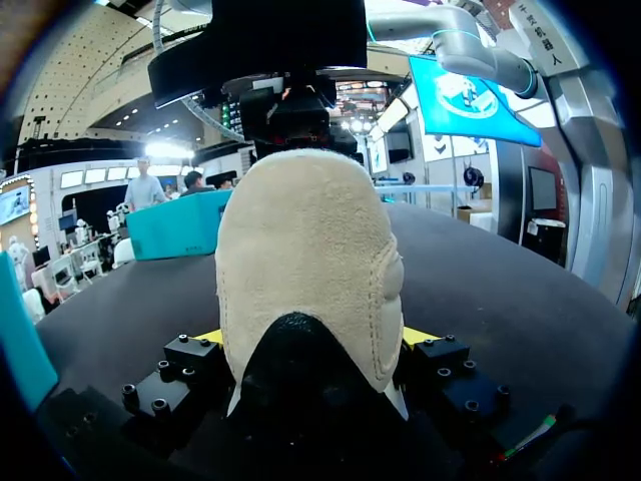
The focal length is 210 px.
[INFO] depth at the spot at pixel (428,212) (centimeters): 64
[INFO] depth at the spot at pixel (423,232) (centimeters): 42
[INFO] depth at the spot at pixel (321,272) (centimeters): 7
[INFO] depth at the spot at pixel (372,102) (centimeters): 471
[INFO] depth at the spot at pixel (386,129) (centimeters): 505
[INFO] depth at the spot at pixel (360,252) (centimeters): 7
